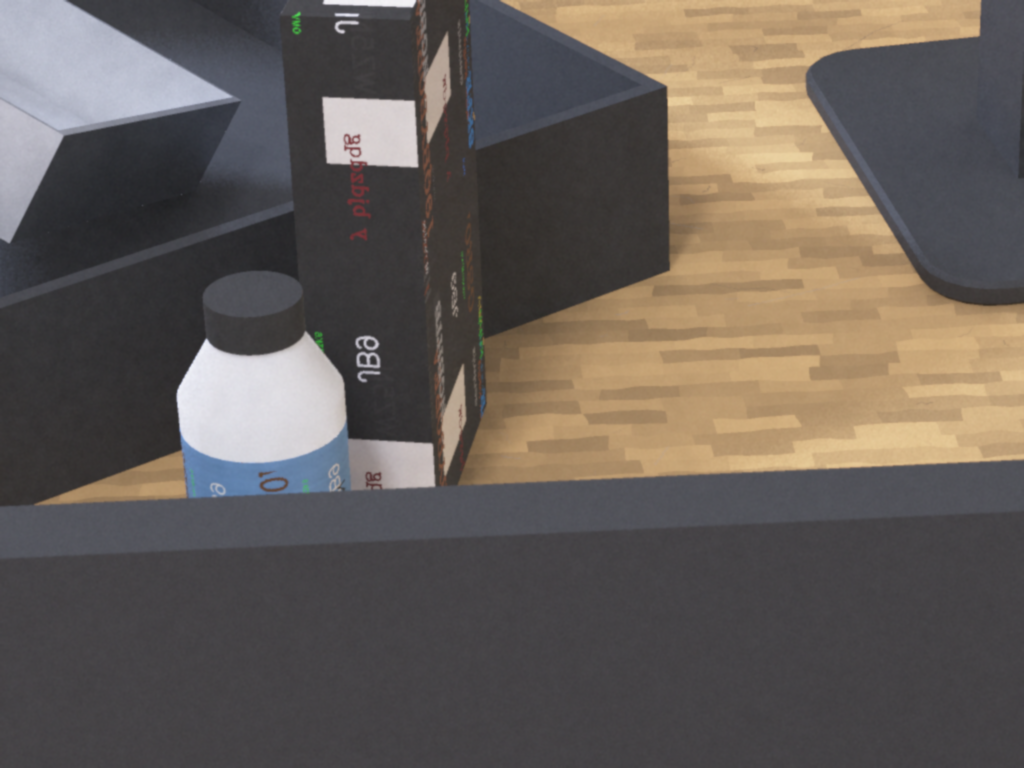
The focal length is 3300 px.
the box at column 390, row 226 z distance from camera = 39.9 in
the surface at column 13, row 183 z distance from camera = 42.7 in
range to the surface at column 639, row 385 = 45.5 in
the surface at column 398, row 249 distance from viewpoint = 40.1 in
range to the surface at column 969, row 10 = 56.5 in
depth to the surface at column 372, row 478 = 41.8 in
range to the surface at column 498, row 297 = 46.6 in
